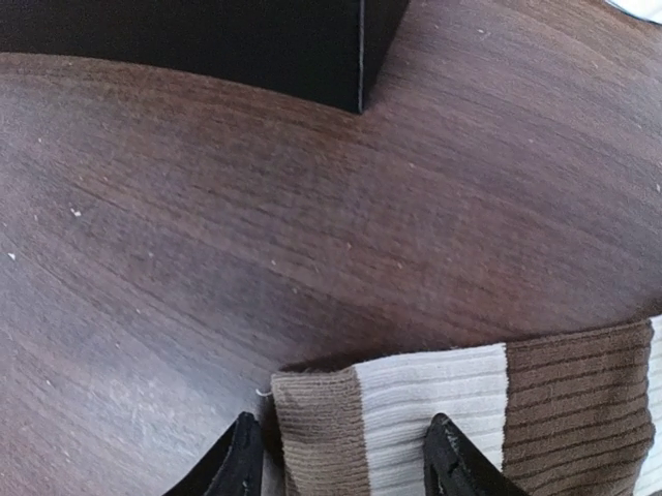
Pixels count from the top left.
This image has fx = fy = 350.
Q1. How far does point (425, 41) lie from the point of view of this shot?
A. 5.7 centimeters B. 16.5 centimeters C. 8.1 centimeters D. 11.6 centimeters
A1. D

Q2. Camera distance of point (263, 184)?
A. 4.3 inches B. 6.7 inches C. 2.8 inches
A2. A

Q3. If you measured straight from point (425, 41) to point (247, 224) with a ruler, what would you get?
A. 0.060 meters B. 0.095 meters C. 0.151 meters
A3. B

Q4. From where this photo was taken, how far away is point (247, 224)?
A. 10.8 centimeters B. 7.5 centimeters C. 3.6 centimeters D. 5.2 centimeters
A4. A

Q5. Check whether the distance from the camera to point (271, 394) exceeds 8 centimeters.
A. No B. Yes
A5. B

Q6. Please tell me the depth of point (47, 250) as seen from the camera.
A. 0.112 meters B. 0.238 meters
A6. A

